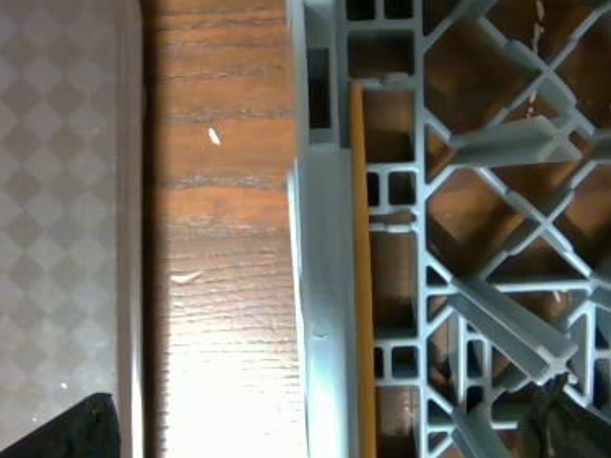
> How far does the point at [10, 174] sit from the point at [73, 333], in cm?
approximately 6.8 centimeters
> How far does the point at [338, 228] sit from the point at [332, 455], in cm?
approximately 5.1 centimeters
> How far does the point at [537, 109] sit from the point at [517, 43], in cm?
approximately 3.0 centimeters
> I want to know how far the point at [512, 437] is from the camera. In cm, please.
approximately 20.5 centimeters
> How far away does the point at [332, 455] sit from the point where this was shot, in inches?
approximately 4.6 inches
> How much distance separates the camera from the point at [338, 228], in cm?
approximately 11.2 centimeters
